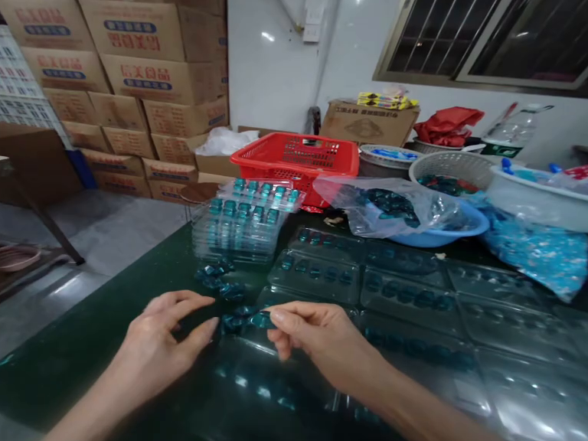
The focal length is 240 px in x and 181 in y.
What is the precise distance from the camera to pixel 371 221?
0.488 meters

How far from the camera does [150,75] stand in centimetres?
115.3

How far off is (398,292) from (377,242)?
16.2 cm

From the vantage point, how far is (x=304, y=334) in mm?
221

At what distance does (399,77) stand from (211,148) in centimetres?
140.7

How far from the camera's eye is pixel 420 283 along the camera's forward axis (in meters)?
0.474

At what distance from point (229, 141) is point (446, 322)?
4.784 feet

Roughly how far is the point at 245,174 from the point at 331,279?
42.5cm

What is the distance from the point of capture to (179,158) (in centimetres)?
153.9

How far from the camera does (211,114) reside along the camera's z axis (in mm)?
1396

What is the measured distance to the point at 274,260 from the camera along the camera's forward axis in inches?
18.44

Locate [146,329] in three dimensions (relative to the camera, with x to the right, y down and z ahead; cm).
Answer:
(-12.9, 12.6, 20.5)

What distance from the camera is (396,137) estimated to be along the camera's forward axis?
1163 mm

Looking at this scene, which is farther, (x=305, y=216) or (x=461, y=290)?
(x=305, y=216)

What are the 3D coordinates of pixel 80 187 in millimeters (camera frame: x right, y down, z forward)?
(-1654, -348, 1727)

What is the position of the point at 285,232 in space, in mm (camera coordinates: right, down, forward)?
(-23, 36, 561)

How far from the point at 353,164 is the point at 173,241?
505 mm

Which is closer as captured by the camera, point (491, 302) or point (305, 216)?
point (491, 302)

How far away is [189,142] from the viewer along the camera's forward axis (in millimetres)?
1402

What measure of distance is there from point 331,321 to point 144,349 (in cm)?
16.2
